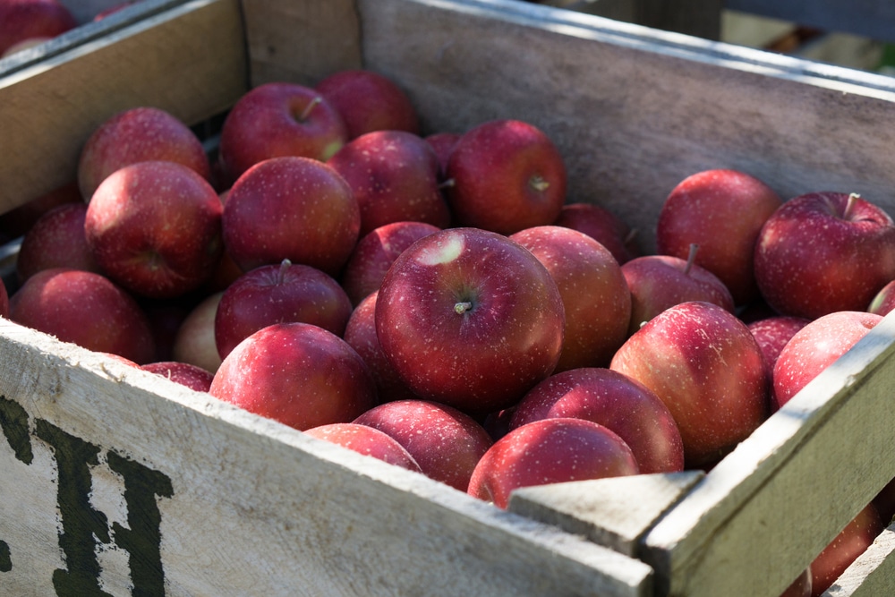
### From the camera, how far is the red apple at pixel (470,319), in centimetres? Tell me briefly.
68.3 cm.

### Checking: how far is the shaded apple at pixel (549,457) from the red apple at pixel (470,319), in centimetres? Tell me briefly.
About 10.4 cm, straight-line.

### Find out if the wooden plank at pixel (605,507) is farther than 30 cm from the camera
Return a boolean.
true

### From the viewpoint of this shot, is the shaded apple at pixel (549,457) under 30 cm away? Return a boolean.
false

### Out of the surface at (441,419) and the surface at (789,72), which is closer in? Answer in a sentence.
The surface at (441,419) sits closer.

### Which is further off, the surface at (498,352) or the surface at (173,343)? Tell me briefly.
Probably the surface at (173,343).

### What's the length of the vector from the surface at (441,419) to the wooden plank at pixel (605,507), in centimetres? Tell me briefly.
Estimated: 15.9 cm.

